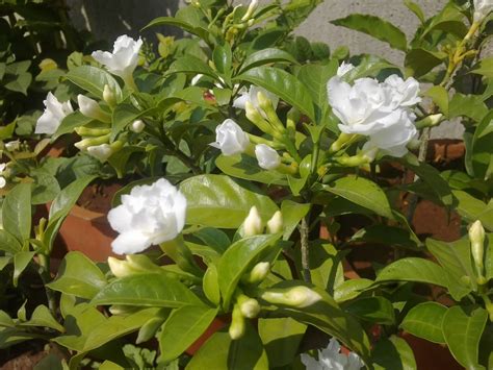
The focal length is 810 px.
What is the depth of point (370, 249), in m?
0.860
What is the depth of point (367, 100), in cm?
54.8
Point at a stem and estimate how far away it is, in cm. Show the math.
Location: (305, 250)
Endpoints: (304, 217), (307, 281)
Span in pixels = √((307 − 304)² + (281 − 217)²) = 64 px
Actual span ≈ 5.0 cm
Distance = focal length × actual span / span in pixels = 810 × 5.0 / 64 = 63.3 cm
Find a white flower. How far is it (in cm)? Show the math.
Location: (148, 217)
Endpoints: (111, 244), (180, 193)
Span in pixels = √((180 − 111)² + (244 − 193)²) = 86 px
Actual span ≈ 5.3 cm
Distance = focal length × actual span / span in pixels = 810 × 5.3 / 86 = 49.9 cm
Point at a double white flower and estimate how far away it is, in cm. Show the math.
Location: (377, 111)
Endpoints: (328, 88), (416, 130)
Span in pixels = √((416 − 328)² + (130 − 88)²) = 98 px
Actual span ≈ 6.8 cm
Distance = focal length × actual span / span in pixels = 810 × 6.8 / 98 = 56.2 cm
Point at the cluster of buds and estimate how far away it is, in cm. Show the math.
Location: (265, 124)
Endpoints: (233, 103), (295, 172)
Span in pixels = √((295 − 233)² + (172 − 103)²) = 93 px
Actual span ≈ 6.9 cm
Distance = focal length × actual span / span in pixels = 810 × 6.9 / 93 = 60.1 cm
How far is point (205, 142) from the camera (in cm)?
74.6
